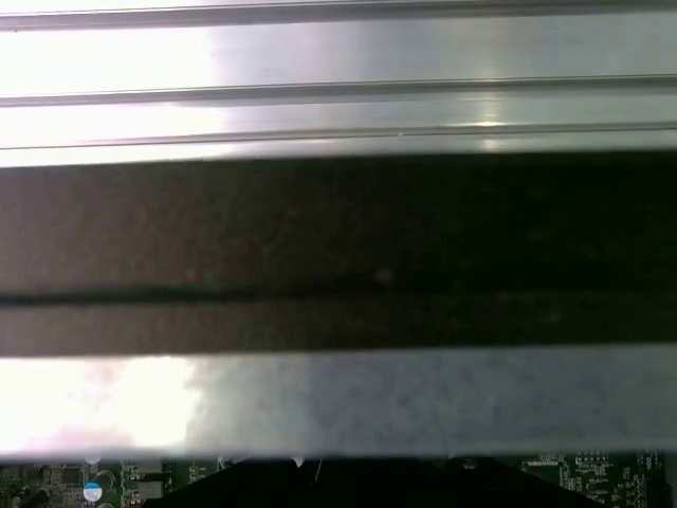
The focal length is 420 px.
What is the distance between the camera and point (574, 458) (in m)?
0.17

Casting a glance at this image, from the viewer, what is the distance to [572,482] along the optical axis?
0.17m

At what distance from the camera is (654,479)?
172 millimetres

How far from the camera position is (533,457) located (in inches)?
6.82

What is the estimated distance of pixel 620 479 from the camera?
172mm

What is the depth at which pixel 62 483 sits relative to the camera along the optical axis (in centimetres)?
17.5

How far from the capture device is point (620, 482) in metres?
0.17
